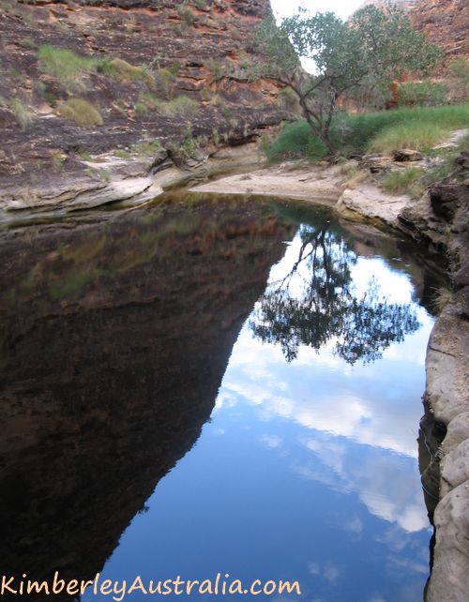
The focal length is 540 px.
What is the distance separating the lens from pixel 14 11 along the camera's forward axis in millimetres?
21844

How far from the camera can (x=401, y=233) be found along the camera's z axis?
40.7ft

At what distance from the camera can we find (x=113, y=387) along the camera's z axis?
5.33m

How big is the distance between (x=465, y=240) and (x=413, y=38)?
18.3m

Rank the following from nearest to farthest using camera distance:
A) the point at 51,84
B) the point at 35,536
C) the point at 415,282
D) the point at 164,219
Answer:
the point at 35,536 → the point at 415,282 → the point at 164,219 → the point at 51,84

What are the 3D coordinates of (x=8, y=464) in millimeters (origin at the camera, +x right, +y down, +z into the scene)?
(-1706, 1238, 4055)

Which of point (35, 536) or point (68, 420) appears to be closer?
point (35, 536)

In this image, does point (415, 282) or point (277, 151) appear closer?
point (415, 282)

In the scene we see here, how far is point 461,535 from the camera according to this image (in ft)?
8.47

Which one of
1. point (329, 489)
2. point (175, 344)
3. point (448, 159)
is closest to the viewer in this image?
point (329, 489)

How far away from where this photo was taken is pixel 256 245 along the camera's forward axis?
12320 mm

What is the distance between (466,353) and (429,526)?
1520mm

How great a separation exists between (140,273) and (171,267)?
65cm

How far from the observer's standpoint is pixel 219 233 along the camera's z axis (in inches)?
521

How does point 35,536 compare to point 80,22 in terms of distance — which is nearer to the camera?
point 35,536

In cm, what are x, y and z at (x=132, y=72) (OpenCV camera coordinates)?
(-443, -994, 2333)

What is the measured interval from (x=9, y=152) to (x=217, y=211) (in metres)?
5.93

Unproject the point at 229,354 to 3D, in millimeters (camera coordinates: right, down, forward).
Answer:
(-63, 658, 6543)

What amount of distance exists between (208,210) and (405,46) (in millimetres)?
11817

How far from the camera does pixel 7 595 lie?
9.57 feet

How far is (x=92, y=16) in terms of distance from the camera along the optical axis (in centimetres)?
2566

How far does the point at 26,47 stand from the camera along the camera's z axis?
763 inches

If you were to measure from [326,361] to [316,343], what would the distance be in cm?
56
